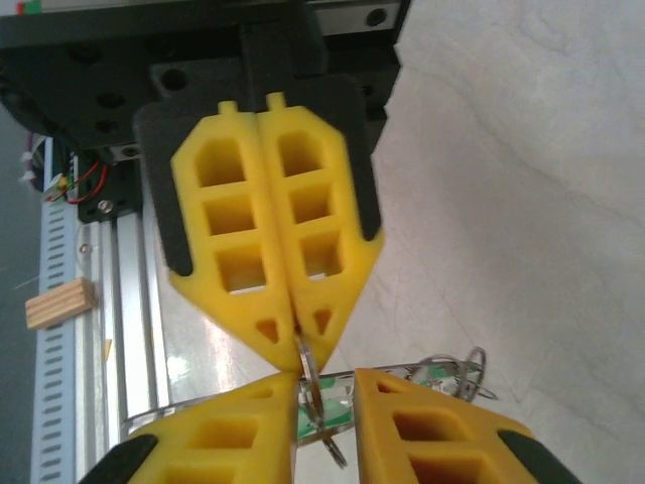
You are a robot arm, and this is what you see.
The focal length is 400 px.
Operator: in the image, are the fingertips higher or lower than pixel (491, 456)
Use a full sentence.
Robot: In the image, the fingertips appear higher than pixel (491, 456).
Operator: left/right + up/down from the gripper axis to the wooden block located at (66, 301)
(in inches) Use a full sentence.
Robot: The in-plane displacement from the gripper axis to the wooden block located at (66, 301) amounts to 9.6 inches left and 5.6 inches down.
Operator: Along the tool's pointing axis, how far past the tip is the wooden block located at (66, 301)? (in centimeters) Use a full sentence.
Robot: Moving straight along its axis, the tool tip reaches the level of the wooden block located at (66, 301) after 24.2 centimeters.
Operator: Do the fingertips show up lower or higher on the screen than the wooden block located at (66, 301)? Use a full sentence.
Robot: In the image, the fingertips appear lower than the wooden block located at (66, 301).
